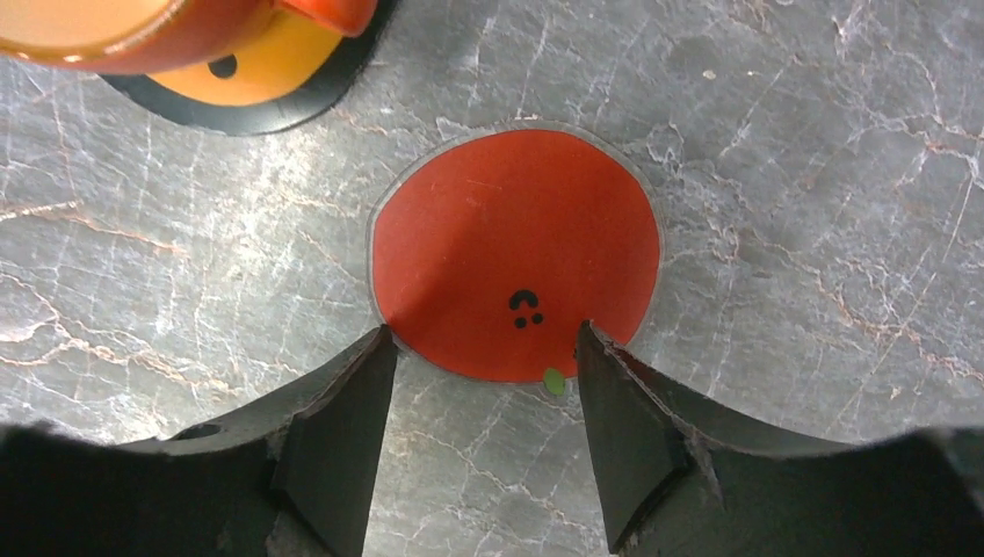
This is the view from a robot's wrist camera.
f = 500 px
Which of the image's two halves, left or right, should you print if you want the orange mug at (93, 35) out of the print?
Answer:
right
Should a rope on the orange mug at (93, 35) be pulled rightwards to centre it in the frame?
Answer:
yes
